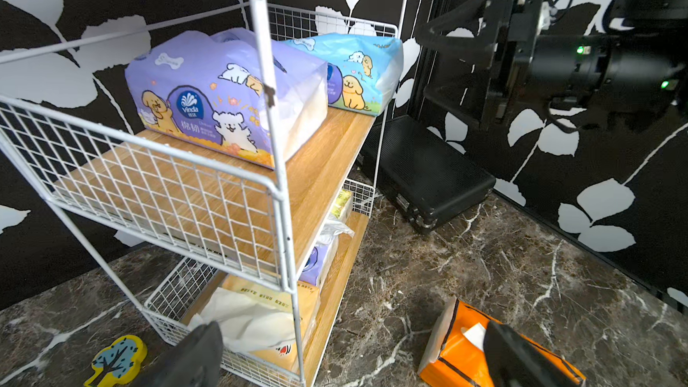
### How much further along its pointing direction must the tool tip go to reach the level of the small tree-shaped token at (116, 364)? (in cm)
The axial distance from the jaws to the small tree-shaped token at (116, 364) is 12.3 centimetres.

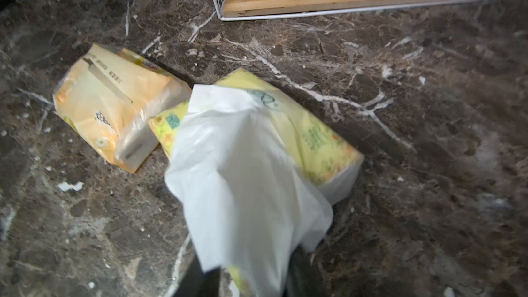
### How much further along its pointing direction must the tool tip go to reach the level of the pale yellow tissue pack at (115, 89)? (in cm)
The axial distance from the jaws to the pale yellow tissue pack at (115, 89) is 12.2 centimetres.

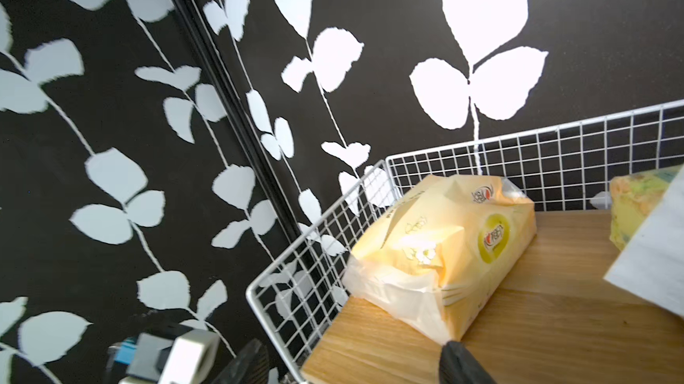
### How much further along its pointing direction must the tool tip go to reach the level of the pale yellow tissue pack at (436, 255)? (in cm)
The axial distance from the jaws to the pale yellow tissue pack at (436, 255) is 6.5 centimetres.

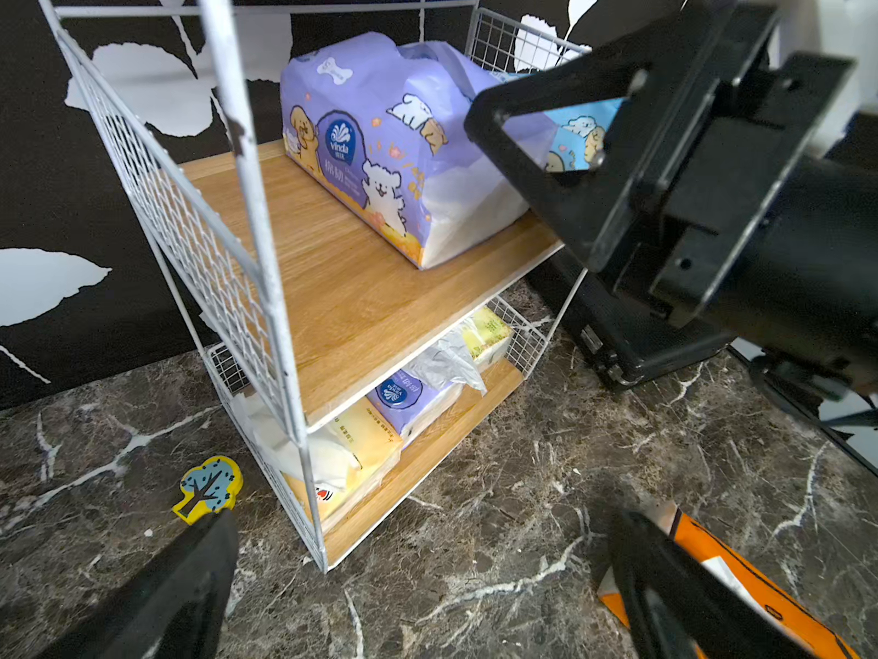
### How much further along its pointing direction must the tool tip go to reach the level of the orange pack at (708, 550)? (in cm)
The axial distance from the jaws to the orange pack at (708, 550) is 12.7 centimetres.

